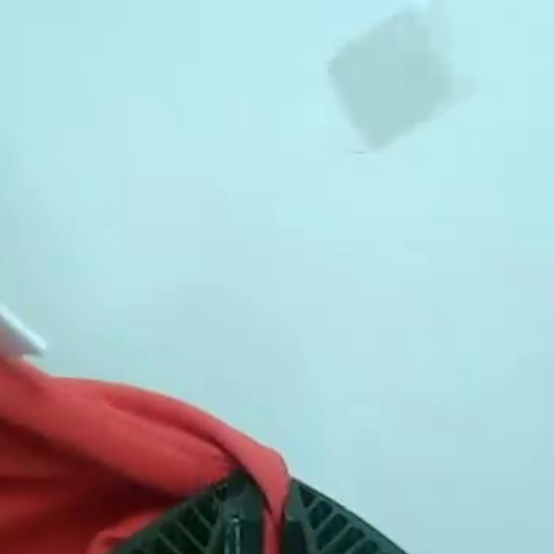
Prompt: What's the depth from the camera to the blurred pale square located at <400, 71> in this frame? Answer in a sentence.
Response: The distance from the camera to the blurred pale square located at <400, 71> is 42.3 cm.

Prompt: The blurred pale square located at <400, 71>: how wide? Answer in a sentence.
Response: In reality, the blurred pale square located at <400, 71> is 6.4 cm wide.

